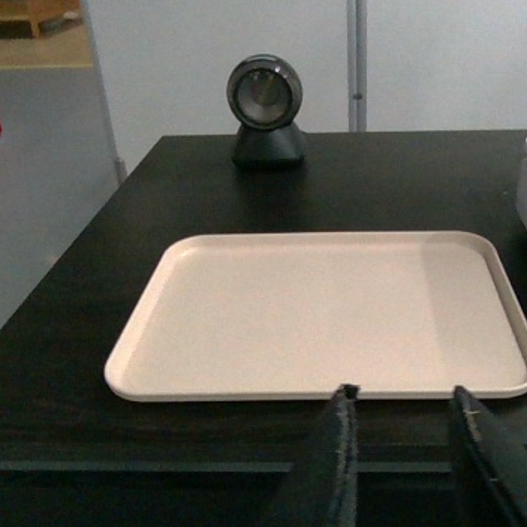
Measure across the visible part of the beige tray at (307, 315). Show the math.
Actual size: about 30.0 cm
Edge pixels: (130, 317), (521, 313)
Apparent size = sqrt((521 - 130)^2 + (317 - 313)^2) = 391 px
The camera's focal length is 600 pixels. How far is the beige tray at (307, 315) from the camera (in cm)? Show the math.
Distance = focal length * actual size / apparent size = 600 * 30.0 / 391 = 46.0 cm
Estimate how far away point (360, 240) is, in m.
0.57
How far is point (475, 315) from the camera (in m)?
0.47
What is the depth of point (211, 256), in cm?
56.6
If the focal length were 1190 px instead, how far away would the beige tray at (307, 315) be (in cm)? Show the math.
Distance = focal length * actual size / apparent size = 1190 * 30.0 / 391 = 91.3 cm
